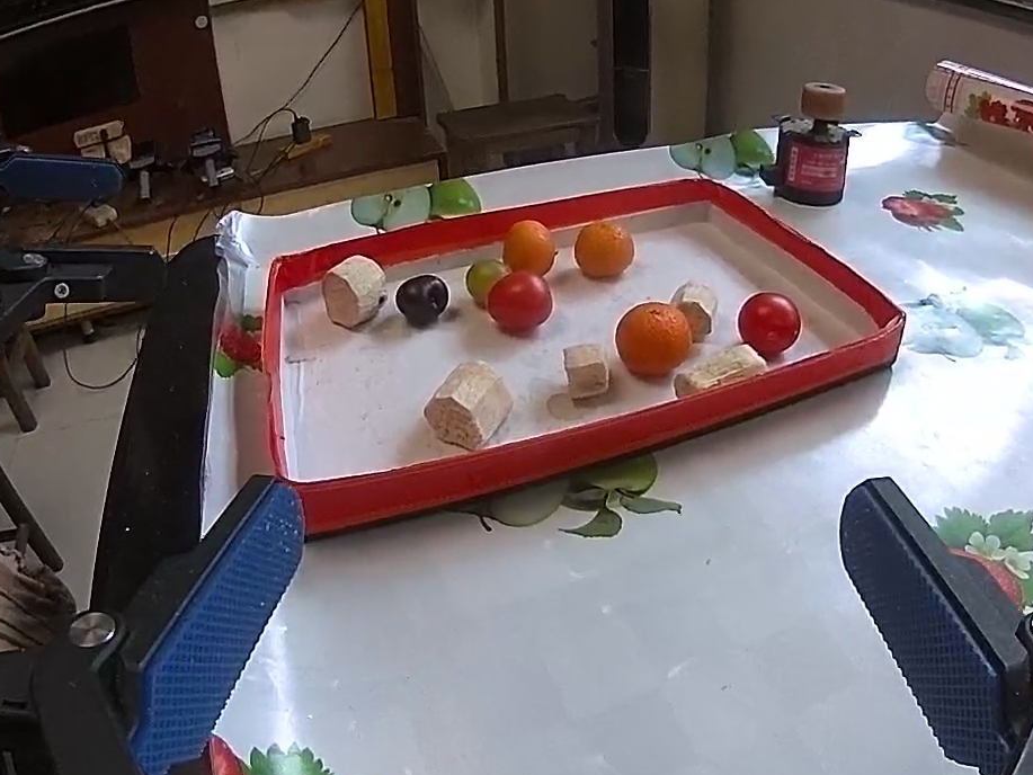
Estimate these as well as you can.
The straight-line distance between the round red tomato @ (765, 321) and the banana chunk @ (471, 403) is 15.0 centimeters.
The distance between the camera and the small round orange @ (652, 337) comes out to 31.9 centimeters.
To grasp the banana chunk @ (471, 403), the gripper must open about 3.8 centimeters.
The camera sees the round red tomato @ (765, 321) at a depth of 33.3 centimeters.
The image puts the banana chunk @ (471, 403) at a depth of 28.2 centimeters.
The estimated width of the small round orange @ (652, 337) is 3.6 centimeters.
